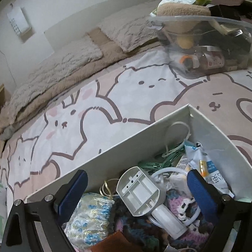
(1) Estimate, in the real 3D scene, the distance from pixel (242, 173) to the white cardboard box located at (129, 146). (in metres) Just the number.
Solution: 0.14
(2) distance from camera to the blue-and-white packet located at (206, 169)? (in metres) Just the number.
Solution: 0.11
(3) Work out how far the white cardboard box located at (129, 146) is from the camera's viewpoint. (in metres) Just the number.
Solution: 0.15
